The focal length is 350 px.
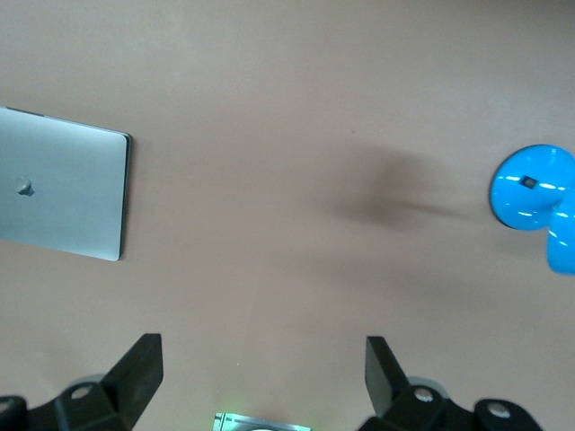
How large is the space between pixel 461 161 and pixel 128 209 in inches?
21.06

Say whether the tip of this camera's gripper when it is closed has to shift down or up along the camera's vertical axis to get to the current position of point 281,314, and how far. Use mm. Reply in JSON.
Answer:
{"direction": "down", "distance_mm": 114}

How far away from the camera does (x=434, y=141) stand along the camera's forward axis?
53.4 centimetres

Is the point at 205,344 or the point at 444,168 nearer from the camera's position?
the point at 444,168

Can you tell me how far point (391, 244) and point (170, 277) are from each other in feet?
1.24

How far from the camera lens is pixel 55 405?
10.0 cm

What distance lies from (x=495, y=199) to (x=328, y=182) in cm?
27.3

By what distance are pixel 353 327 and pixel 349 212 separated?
8.56 inches

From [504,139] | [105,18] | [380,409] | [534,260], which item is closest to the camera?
[380,409]

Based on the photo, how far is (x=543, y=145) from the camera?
0.53 meters

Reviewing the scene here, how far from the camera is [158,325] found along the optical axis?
0.62 metres

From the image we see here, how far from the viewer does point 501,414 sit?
9.2cm

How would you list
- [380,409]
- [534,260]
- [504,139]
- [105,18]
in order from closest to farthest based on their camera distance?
[380,409], [105,18], [504,139], [534,260]

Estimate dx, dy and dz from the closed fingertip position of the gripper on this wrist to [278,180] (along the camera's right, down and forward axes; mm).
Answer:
(-7, -118, 383)

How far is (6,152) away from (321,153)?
0.47 m

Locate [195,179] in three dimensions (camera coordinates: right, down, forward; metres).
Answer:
(-0.147, -0.059, 0.543)

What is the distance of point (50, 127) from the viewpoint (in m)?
0.51

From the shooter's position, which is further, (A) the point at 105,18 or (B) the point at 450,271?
(B) the point at 450,271

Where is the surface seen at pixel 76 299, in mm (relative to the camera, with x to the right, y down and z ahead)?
(-371, 144, 600)

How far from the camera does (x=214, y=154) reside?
53.3cm

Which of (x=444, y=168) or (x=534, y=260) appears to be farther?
(x=534, y=260)

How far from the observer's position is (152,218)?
561 mm

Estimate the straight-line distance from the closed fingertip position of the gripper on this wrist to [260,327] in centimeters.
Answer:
48.1

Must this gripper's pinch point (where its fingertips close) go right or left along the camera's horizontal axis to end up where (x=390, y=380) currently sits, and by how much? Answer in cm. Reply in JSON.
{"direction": "right", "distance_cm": 4.4}

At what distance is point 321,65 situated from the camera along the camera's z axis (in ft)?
1.64

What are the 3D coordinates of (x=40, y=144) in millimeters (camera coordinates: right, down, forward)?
(-373, -109, 516)

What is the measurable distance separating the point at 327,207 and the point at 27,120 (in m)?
0.47
